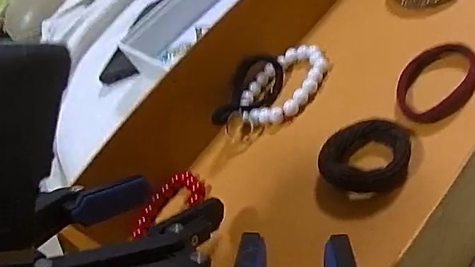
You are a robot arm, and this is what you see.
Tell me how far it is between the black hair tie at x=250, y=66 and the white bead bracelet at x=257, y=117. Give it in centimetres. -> 4.4cm
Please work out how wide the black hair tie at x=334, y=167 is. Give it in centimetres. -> 4.7cm
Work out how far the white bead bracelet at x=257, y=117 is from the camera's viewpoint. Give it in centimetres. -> 27.8cm
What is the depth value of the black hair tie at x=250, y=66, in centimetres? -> 30.2cm
